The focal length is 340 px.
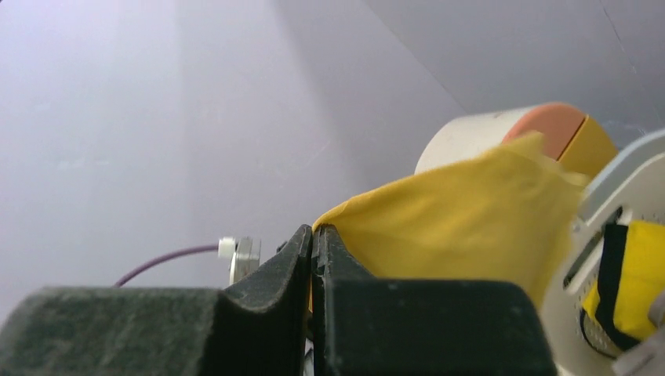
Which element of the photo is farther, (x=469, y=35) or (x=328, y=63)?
(x=328, y=63)

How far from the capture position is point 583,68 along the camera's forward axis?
520 millimetres

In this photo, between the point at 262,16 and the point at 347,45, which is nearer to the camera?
the point at 262,16

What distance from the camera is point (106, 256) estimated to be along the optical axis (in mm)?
719

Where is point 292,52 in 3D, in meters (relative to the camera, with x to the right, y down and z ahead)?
(-0.087, -0.301, 0.732)

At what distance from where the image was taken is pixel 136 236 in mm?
725

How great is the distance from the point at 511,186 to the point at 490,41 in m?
0.524

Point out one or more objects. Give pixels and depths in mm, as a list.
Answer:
- bra (455, 227): 179 mm

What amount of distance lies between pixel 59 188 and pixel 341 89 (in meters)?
0.619

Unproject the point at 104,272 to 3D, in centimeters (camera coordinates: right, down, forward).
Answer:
(-49.1, 17.4, 72.4)

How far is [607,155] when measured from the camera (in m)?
0.461

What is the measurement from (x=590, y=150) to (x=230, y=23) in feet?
2.198

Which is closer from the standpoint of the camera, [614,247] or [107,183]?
[614,247]

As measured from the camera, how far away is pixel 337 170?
2.657 ft

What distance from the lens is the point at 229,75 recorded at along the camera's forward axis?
71.0 centimetres

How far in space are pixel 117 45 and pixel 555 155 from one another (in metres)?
0.774

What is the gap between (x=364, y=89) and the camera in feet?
2.585

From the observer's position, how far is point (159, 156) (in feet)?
2.319
